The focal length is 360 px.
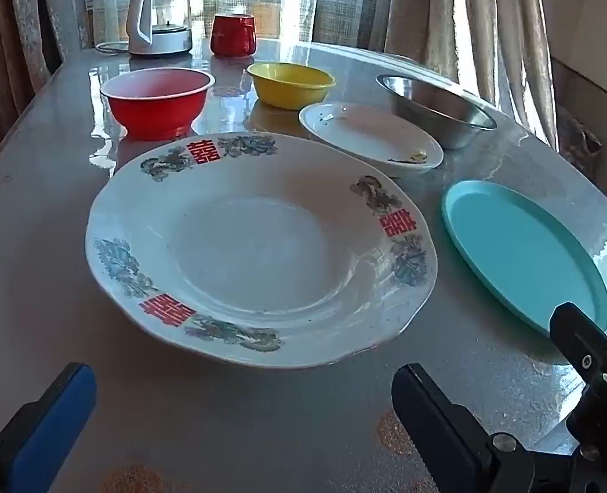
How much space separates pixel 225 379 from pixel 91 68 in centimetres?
64.5

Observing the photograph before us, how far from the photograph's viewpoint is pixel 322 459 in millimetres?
137

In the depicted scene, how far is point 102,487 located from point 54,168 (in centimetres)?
27.7

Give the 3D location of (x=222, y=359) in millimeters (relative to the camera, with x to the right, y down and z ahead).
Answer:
(-29, 42, 123)

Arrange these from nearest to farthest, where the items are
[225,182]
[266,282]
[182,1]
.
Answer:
[266,282]
[225,182]
[182,1]

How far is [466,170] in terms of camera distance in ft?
1.290

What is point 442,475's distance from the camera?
0.235ft

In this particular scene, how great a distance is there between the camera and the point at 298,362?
12.6 centimetres

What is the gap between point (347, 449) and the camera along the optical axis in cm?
14.2

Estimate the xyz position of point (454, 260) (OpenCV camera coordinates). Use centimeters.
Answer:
(11.7, 0.9, 25.7)

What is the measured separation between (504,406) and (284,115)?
1.223ft

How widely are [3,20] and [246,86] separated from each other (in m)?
0.904

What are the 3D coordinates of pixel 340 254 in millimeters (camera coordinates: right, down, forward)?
(23, 5, 223)

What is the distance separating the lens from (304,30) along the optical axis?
3.640 ft

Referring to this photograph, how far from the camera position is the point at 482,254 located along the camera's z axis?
0.865ft

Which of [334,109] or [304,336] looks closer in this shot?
[304,336]

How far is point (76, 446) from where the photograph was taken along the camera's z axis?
0.370 ft

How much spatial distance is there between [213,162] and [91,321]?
0.141 m

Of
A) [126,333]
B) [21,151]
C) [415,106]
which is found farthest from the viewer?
[415,106]

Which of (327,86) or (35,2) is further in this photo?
(35,2)

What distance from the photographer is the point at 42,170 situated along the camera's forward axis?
25.8 centimetres

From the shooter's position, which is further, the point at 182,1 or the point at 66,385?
the point at 182,1

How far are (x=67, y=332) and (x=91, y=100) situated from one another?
38.2 centimetres
